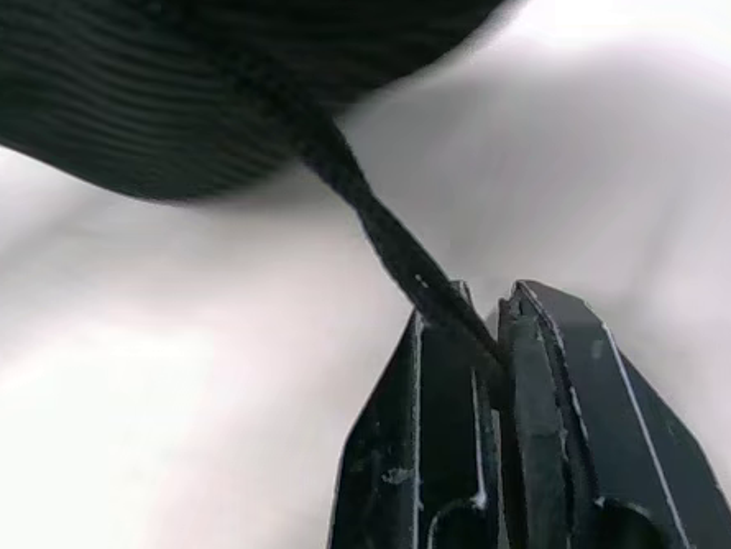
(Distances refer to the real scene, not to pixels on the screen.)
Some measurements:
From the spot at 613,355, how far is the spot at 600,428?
1.1cm

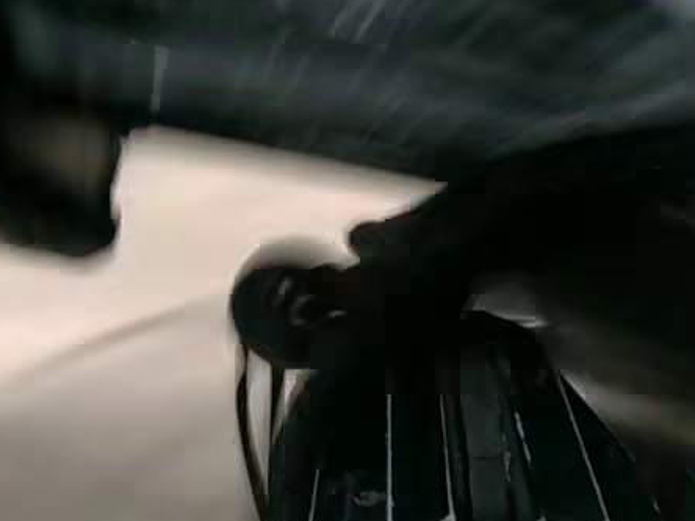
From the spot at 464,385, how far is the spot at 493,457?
0.9cm

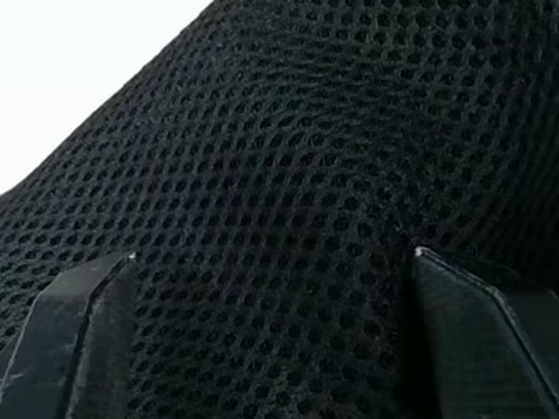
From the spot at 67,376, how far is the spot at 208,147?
6.7cm

